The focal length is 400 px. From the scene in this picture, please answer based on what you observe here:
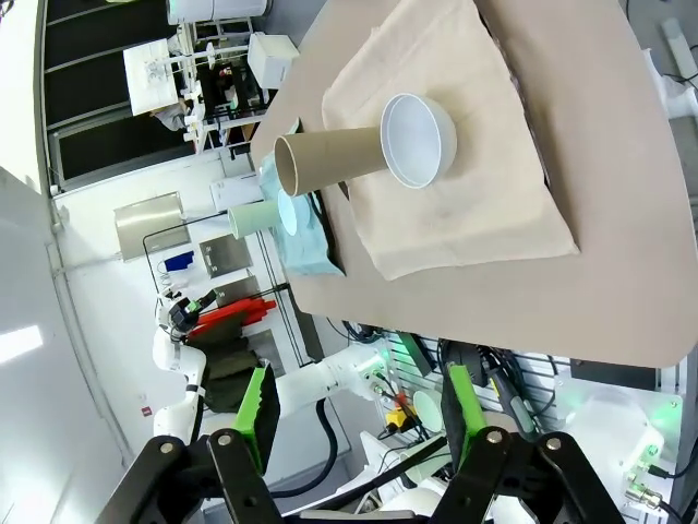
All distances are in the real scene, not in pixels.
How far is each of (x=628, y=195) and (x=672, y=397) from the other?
0.343 meters

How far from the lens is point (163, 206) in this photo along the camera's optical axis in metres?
3.707

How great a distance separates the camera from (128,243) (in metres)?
3.623

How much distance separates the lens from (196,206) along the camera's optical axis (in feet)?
12.544

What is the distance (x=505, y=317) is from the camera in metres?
0.525

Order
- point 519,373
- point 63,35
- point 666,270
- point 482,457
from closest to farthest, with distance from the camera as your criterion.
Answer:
point 482,457 → point 666,270 → point 519,373 → point 63,35

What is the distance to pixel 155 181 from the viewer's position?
3.669m

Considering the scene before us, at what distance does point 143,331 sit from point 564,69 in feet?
13.650

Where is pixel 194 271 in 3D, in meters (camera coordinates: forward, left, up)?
(3.859, 1.475, 0.030)

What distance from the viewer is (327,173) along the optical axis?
0.518m

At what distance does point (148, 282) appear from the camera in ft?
12.195

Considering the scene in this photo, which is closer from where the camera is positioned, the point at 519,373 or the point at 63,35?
the point at 519,373

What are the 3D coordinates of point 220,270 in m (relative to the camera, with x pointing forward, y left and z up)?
(3.945, 1.218, 0.041)

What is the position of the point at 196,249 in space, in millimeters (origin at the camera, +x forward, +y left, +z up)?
(3848, 1448, 251)

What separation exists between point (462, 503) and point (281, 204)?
970mm

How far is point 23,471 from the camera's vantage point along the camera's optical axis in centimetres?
196.9

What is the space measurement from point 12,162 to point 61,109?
2.557 feet

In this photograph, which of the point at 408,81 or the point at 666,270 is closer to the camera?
the point at 666,270

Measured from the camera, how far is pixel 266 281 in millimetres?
4106

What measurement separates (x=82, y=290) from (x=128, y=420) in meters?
1.474

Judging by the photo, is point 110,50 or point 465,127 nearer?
point 465,127

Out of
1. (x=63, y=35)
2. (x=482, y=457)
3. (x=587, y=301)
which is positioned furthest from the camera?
(x=63, y=35)

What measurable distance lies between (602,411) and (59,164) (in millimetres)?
4593
